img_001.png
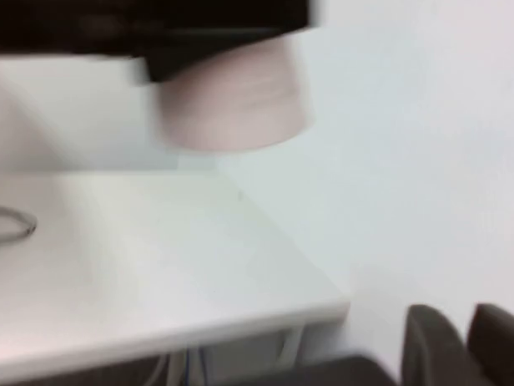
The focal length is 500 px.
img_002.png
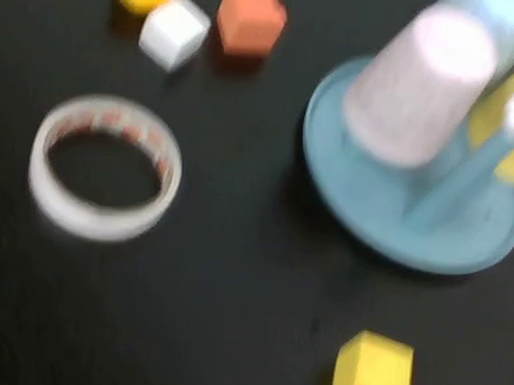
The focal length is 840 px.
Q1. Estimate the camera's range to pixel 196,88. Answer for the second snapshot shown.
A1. 57.8 cm

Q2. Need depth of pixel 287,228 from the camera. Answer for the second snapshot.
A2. 54.8 cm

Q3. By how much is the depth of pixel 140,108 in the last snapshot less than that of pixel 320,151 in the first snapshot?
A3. 23.9 cm

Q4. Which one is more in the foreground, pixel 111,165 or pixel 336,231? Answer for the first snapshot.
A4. Pixel 336,231

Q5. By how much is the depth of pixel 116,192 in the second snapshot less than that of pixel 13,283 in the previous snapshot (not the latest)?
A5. 16.6 cm

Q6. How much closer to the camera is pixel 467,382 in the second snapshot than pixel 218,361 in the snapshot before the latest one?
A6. 27.4 cm

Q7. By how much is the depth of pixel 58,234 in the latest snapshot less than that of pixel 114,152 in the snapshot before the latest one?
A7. 65.9 cm

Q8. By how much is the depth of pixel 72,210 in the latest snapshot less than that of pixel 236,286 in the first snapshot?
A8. 26.0 cm

